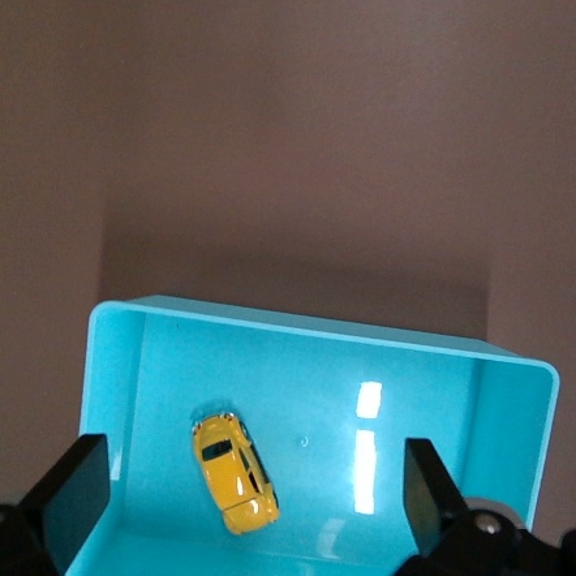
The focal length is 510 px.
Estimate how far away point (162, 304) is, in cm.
36.5
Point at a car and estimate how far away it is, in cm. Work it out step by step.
Location: (235, 473)
Edge pixels: (207, 417), (259, 528)
Apparent span = sqrt((259 - 207)**2 + (528 - 417)**2) = 123 px
Actual span ~ 10.3 cm
Distance = focal length * actual span / apparent span = 510 * 10.3 / 123 = 42.7 cm
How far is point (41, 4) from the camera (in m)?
0.412
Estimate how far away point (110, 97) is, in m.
0.419
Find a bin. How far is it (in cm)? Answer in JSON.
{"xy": [512, 407], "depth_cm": 39.4}
